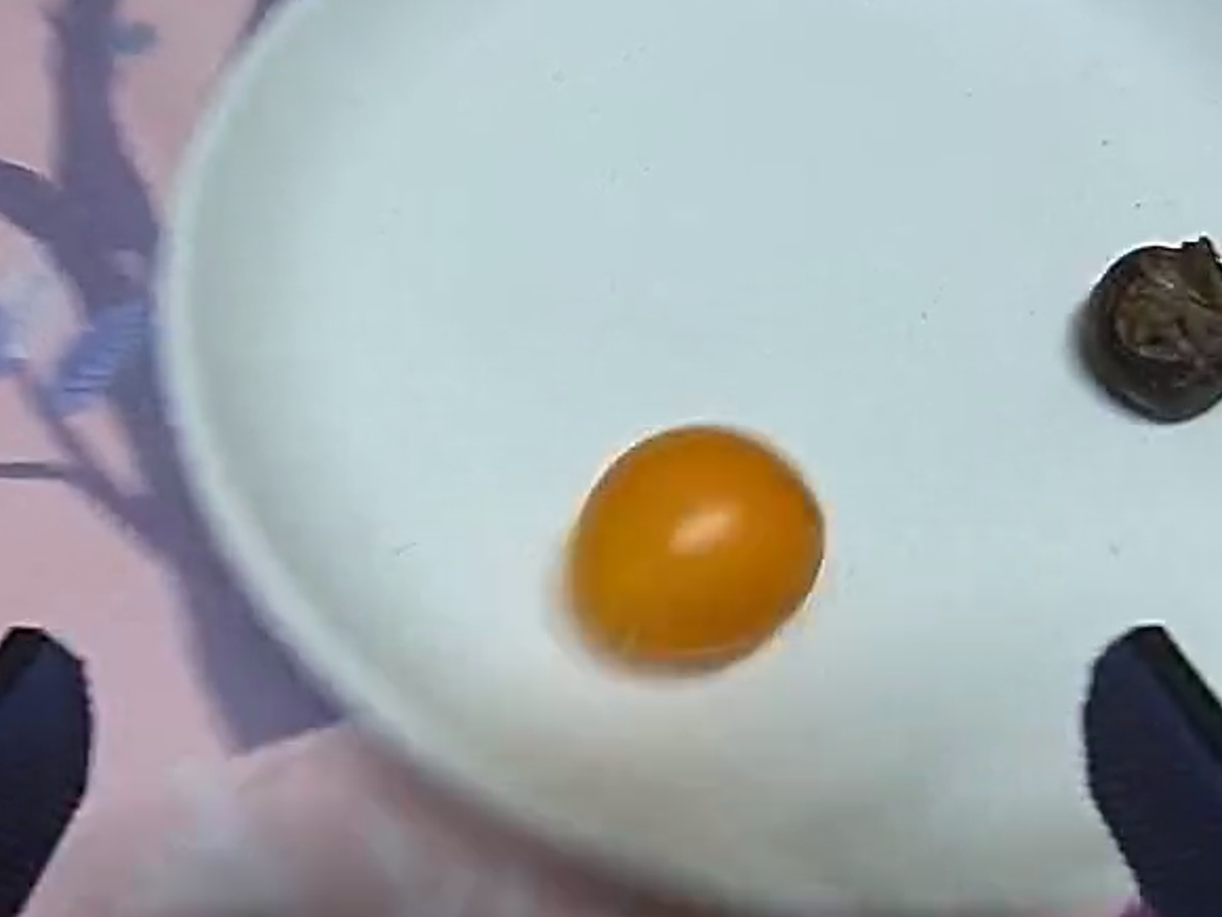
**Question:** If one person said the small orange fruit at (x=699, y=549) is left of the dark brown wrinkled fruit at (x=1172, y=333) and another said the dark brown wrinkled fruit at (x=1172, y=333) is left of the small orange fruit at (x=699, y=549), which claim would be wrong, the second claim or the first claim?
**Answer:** the second claim

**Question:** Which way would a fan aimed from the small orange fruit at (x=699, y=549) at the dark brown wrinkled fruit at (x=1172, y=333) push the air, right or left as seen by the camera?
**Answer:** right

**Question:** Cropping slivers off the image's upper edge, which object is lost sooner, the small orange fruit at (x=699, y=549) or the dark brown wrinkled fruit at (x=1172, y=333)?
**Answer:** the dark brown wrinkled fruit

